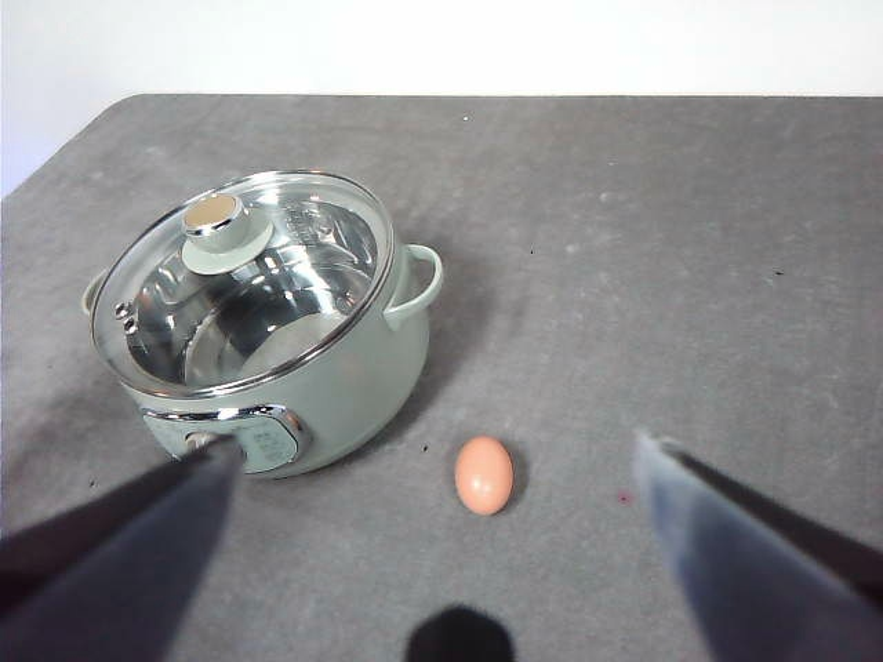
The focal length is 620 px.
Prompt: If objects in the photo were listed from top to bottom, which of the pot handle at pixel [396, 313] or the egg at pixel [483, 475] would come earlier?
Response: The pot handle

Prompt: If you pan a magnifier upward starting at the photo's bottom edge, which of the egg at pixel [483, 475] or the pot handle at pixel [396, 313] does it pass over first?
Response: The egg

